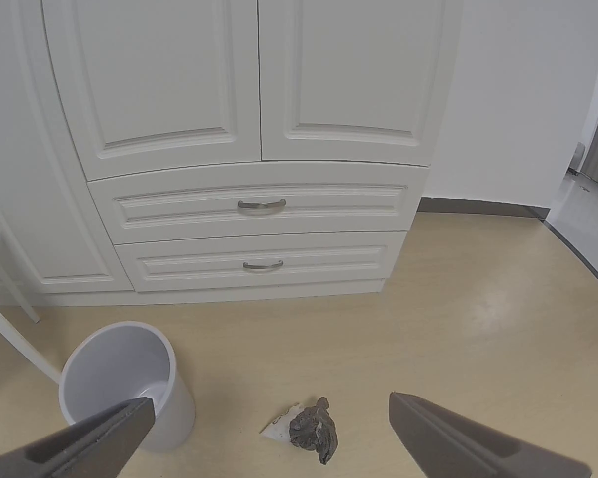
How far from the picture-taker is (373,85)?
468mm

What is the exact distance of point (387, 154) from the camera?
0.562m

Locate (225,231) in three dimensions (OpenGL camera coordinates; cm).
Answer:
(-17.8, 2.0, -60.9)

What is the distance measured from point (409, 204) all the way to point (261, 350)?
548 millimetres

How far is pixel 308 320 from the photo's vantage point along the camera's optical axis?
0.748 meters

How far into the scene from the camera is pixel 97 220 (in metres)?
0.519

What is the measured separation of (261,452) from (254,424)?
6.7 cm

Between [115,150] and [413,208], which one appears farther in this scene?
[413,208]

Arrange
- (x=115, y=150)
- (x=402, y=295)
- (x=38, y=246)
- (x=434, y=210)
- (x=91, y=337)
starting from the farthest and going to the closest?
(x=434, y=210)
(x=402, y=295)
(x=38, y=246)
(x=115, y=150)
(x=91, y=337)

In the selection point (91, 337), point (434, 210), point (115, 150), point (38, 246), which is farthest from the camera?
point (434, 210)

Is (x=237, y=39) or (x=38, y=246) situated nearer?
(x=237, y=39)

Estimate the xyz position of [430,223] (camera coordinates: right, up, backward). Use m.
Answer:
(0.691, 0.090, -1.292)

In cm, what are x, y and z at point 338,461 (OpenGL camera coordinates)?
(10.0, -47.5, -43.2)

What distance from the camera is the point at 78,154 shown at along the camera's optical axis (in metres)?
0.420

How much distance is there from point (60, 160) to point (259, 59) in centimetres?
47.1

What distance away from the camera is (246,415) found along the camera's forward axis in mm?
500

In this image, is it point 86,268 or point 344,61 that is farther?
point 86,268

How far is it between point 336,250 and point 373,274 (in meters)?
0.176

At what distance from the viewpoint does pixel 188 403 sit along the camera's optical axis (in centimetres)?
43.6

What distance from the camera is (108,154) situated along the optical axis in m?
0.443

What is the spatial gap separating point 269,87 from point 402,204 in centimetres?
41.7

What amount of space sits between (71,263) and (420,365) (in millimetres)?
1056

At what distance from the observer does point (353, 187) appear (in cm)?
59.7
